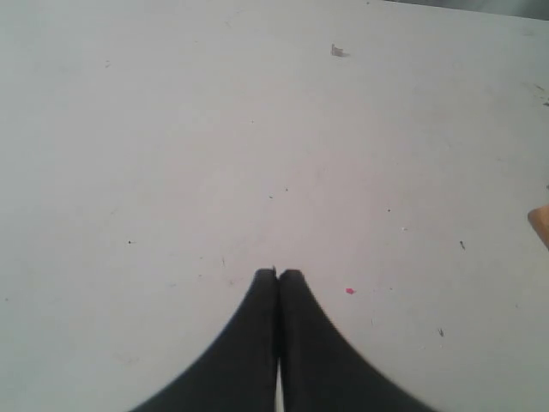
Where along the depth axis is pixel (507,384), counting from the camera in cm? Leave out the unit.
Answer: 23.4
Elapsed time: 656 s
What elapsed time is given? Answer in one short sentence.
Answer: The elapsed time is 656 seconds.
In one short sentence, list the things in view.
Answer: A dark gripper, a pale surface with small specks and marks, and part of a brownish-orange object at the right edge.
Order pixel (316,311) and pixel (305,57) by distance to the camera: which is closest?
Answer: pixel (316,311)
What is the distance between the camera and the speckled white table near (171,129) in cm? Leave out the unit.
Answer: 37.9
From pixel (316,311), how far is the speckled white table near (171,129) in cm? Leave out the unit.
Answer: 31.4
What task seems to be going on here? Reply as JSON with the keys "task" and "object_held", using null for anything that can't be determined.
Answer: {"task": null, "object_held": null}
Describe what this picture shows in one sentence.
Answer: A dark, pointed gripper is seen over a mostly bare whitish surface dotted with small dark and reddish specks, with a bit of a brownish-orange object at the right edge.
